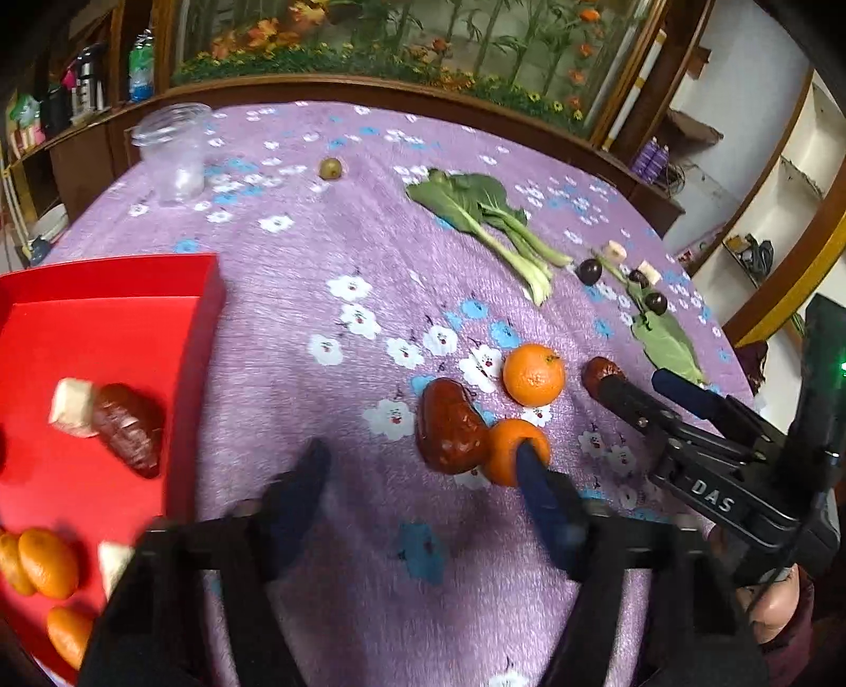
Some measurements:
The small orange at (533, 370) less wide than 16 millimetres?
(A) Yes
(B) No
(B) No
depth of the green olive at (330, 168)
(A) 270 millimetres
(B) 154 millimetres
(A) 270 millimetres
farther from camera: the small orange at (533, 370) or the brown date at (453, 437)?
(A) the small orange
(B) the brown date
(A) the small orange
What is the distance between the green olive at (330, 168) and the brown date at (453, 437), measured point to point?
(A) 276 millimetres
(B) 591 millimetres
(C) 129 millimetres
(A) 276 millimetres
